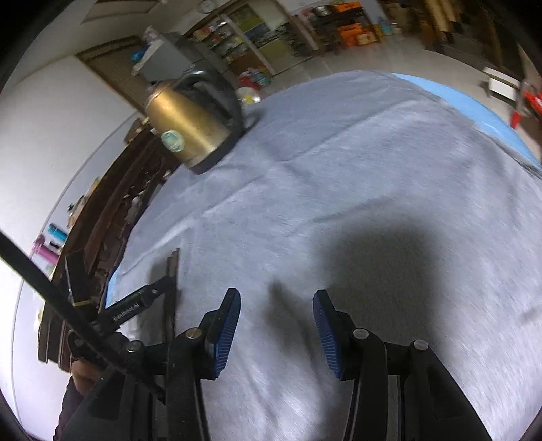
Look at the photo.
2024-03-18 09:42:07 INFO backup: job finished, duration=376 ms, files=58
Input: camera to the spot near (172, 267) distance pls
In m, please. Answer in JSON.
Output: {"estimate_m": 0.285}
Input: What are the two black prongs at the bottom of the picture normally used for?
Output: Gripping and picking things up
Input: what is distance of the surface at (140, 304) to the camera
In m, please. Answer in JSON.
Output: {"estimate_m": 0.184}
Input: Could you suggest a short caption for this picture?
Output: A gripper's view over a wide, pale surface
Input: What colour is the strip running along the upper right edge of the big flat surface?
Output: The strip is light blue.
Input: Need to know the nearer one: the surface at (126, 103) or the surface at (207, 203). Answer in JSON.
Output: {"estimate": "surface at (207, 203)"}
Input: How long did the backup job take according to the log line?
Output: The backup job took 376 ms.
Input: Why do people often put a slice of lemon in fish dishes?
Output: The lemon's sharp juice brightens the flavour and helps cut the fishy taste.
